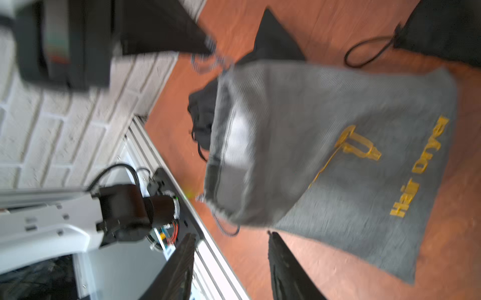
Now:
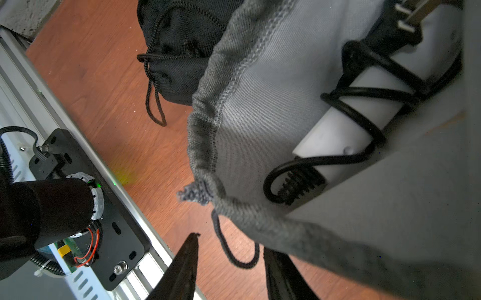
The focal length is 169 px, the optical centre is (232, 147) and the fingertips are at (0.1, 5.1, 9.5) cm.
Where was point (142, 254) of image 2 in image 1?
[198, 240]
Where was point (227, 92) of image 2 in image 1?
[223, 149]
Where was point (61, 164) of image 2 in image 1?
[160, 186]
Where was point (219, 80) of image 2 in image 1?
[216, 146]
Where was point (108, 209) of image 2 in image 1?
[181, 212]
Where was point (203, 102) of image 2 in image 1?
[212, 156]
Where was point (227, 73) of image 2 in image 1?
[219, 142]
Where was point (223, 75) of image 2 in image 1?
[218, 143]
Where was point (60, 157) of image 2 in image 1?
[159, 182]
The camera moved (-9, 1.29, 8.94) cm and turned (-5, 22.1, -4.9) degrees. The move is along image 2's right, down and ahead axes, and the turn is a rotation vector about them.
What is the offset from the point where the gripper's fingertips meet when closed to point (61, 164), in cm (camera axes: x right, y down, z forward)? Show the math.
In image 1: (160, 186)
Lens distortion: small
Without the rotation = (160, 186) rotated by (5, -22.1, 4.9) degrees = (61, 169)
Shift in y = 169 - 164 = 5 px, too small to triangulate
Depth by eye ~ 21.6 cm
Right of the camera ~ -21.9 cm
Down from the camera ~ 2.0 cm
From the fingertips = (right, down, depth) - fingertips = (-21.9, 2.0, 21.6) - (0.1, 5.1, 9.5) = (-22.0, -3.1, 12.1) cm
Is that point where the fingertips would close? no
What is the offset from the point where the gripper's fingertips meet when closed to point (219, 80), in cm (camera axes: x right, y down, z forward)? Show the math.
In image 1: (216, 146)
Lens distortion: small
Without the rotation = (216, 146) rotated by (5, -22.1, 4.9) degrees = (145, 125)
Shift in x = 145 - 219 = -74 px
Pixels from centre = 145 - 232 = -87 px
Depth = (focal length * move right - pixels from centre * move ahead) / shift = (169 * (-9) - (-87) * 8.94) / (-74) = (-1521 - (-777.78)) / (-74) = -743.22 / (-74) = 10.0 cm
Right of the camera ~ -0.8 cm
Down from the camera ~ -3.7 cm
From the fingertips = (right, down, depth) - fingertips = (-0.8, -3.7, 10.0) - (0.1, 5.1, 9.5) = (-0.9, -8.8, 0.5) cm
Is that point where the fingertips would close? no
